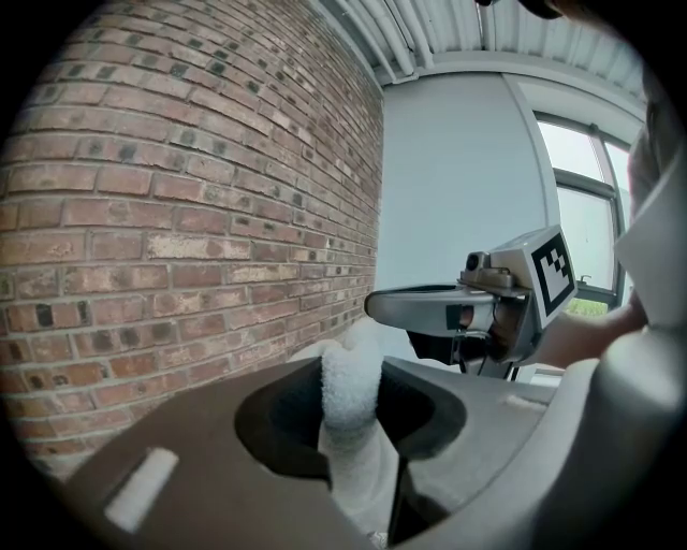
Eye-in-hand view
How far from the camera would you say the spot at pixel (383, 164) is? Use inches. Leave out the unit.
41.0
distance from camera to the spot at pixel (334, 247)? Use inches. Leave out the unit.
27.1
Would you say the spot at pixel (239, 365) is behind the spot at pixel (339, 223), depth-wise, from the camera's view?
No.
What's the camera's distance to the spot at pixel (410, 246)? Use inches. Leave out the unit.
39.8
